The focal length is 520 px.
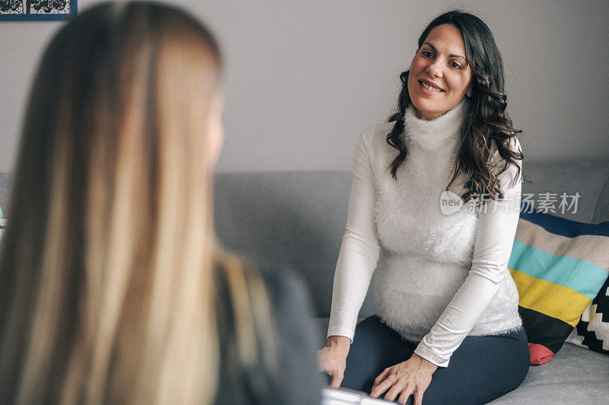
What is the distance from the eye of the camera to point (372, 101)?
202cm

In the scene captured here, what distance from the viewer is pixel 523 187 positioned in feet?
6.13

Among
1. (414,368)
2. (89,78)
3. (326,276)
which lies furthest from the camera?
(326,276)

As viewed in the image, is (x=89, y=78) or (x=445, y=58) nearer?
(x=89, y=78)

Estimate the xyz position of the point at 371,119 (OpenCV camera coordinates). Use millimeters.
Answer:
(263, -323, 2035)

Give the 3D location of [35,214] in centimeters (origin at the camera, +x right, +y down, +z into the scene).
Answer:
(-24, 1, 46)

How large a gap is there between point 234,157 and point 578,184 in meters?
1.27

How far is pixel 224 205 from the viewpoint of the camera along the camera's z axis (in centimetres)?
179

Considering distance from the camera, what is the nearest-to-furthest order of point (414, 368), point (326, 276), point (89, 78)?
point (89, 78)
point (414, 368)
point (326, 276)

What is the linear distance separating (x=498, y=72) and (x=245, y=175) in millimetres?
901

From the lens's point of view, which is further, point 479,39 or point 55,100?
point 479,39

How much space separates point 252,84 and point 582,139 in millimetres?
1294

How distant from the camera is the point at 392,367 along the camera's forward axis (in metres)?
1.23

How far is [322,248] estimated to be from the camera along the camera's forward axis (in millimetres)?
1790

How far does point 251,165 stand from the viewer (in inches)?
81.7

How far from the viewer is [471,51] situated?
1.29 metres

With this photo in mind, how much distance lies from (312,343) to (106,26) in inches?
13.4

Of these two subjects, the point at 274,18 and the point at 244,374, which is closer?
the point at 244,374

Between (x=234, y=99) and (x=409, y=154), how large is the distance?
88 cm

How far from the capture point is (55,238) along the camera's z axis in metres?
0.45

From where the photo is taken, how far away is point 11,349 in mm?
477

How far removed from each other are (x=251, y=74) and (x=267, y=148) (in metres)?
0.29

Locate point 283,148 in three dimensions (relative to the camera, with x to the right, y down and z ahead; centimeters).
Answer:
(-8, -21, 206)
